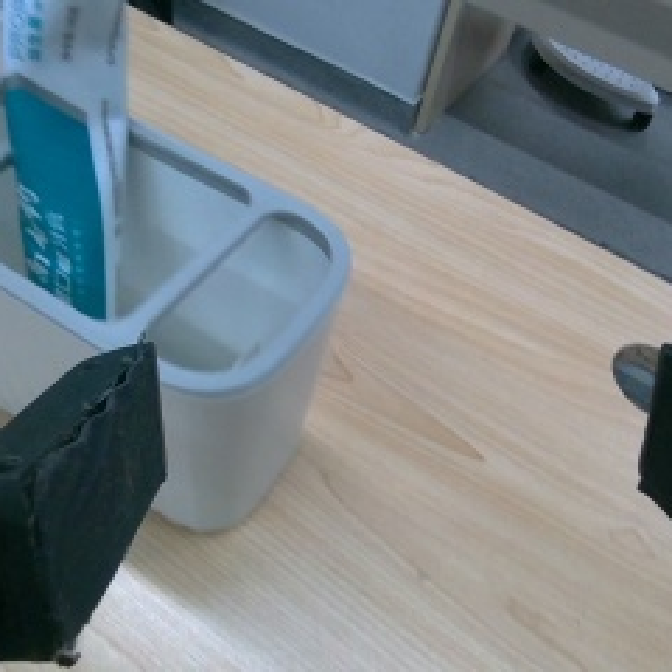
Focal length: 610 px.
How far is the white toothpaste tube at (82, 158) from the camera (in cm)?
17.9
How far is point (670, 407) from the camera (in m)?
0.087
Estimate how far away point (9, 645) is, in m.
0.065
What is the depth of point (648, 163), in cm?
159.2
